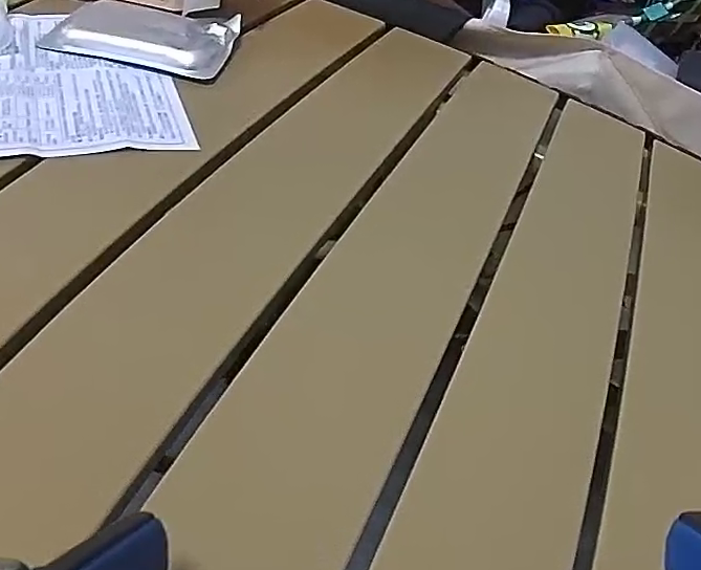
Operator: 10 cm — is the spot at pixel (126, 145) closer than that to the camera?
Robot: no
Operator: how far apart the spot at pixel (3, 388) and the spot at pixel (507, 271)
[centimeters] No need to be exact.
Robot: approx 20 cm
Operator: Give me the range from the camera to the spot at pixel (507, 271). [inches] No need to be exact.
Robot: 12 in from the camera.
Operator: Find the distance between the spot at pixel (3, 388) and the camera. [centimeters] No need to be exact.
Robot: 21 cm, roughly.
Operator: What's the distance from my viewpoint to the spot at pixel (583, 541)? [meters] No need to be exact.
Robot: Depth: 0.22 m.
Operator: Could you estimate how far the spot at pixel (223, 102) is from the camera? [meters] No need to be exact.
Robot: Looks like 0.36 m.
